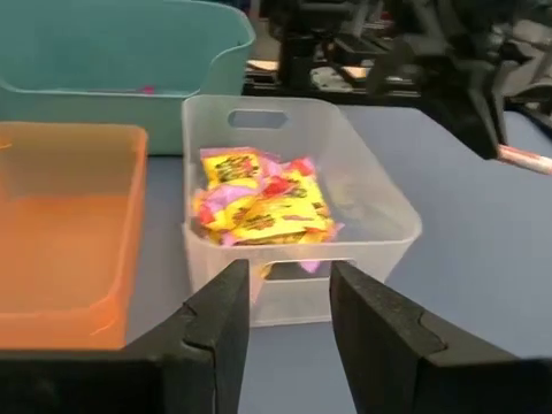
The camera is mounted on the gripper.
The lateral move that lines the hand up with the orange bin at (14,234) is 20.1 centimeters to the left.
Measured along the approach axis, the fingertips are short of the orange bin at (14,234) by 16.7 centimeters.
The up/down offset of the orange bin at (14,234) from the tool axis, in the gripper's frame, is 6.4 centimeters down.
